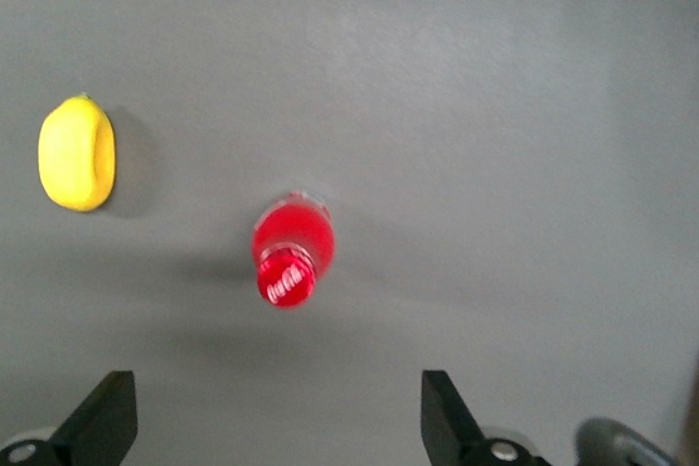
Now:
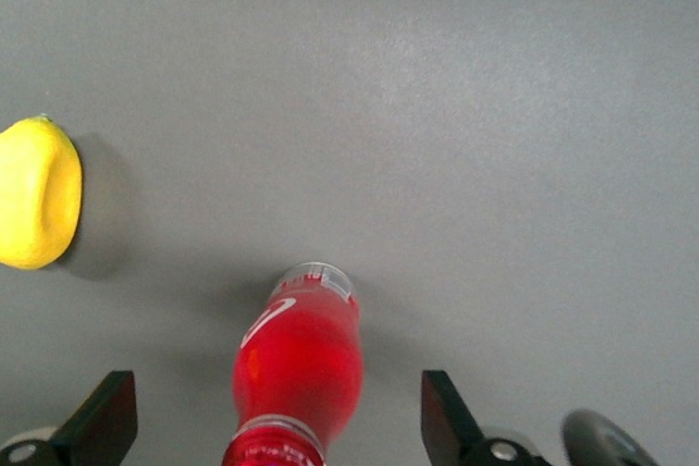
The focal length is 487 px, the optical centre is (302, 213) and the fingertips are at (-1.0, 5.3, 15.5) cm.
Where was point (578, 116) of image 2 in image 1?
[475, 65]
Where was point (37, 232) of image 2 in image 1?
[91, 181]
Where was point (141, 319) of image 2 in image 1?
[169, 245]
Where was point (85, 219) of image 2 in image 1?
[119, 172]
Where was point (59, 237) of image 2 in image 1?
[104, 185]
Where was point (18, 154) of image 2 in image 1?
[72, 124]
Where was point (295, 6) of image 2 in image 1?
out of view
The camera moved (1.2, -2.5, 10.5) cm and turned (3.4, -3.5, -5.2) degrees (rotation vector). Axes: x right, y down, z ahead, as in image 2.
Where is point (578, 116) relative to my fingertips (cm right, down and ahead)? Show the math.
In image 1: (475, 65)
Lens distortion: small
Corrected for the turn = (475, 65) rotated by (-3.4, 3.5, 5.2) degrees = (518, 110)
Disparity in x = 518 - 578 = -60 px
Pixels from centre = 518 - 302 = 216 px
Depth = (focal length * move right - pixels from centre * move ahead) / disparity = (487 * 1.2 - 216 * 10.5) / (-60) = (584.4 - 2268) / (-60) = -1683.6 / (-60) = 28.1 cm
Right of the camera = (x - centre x) * depth / focal length = (578 - 302) * 28.1 / 487 = 15.9 cm
Down from the camera = (y - centre y) * depth / focal length = (116 - 213) * 28.1 / 487 = -5.6 cm
Offset = (right, down, depth) - fingertips = (15.9, -5.6, 28.1) - (-1.0, 5.3, 15.5) = (16.9, -10.9, 12.6) cm
Is that point where the fingertips would close? no
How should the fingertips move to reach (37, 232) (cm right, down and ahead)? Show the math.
In image 1: (91, 181)
Lens distortion: small
Corrected for the turn = (91, 181) rotated by (-3.4, 3.5, 5.2) degrees = (128, 193)
Disparity in x = 128 - 37 = 91 px
Pixels from centre = 128 - 302 = -174 px
Depth = (focal length * move right - pixels from centre * move ahead) / disparity = (487 * 1.2 - (-174) * 10.5) / 91 = (584.4 - (-1827)) / 91 = 2411.4 / 91 = 26.5 cm
Right of the camera: about -14.6 cm
Down from the camera: about 1.0 cm
Offset = (right, down, depth) - fingertips = (-14.6, 1.0, 26.5) - (-1.0, 5.3, 15.5) = (-13.6, -4.3, 11.0) cm
Is that point where the fingertips would close? no
